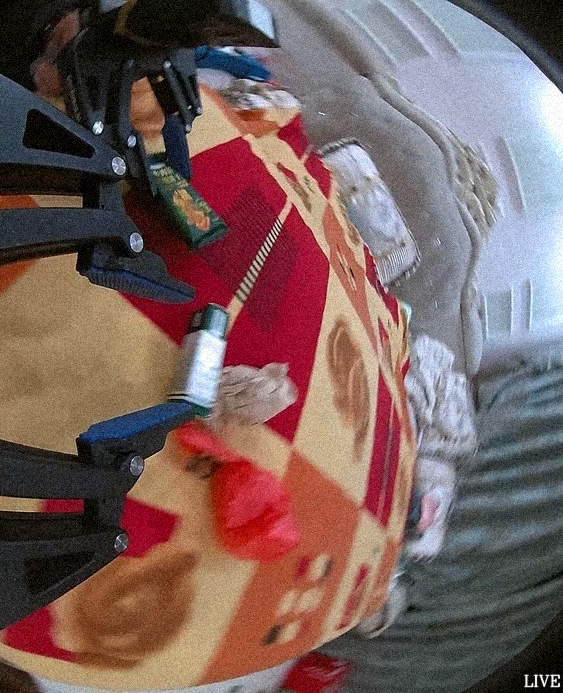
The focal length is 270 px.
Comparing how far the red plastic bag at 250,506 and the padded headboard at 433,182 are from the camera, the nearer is the red plastic bag.
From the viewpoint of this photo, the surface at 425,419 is 1.36 m away.
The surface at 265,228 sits 0.29 m from the camera.
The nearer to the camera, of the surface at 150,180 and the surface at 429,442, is the surface at 150,180.
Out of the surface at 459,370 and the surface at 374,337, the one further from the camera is the surface at 459,370.
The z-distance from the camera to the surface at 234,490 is 0.15 m.
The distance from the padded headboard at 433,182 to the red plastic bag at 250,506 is 1.36 m.
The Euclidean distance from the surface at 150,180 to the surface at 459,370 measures 2.24 m.
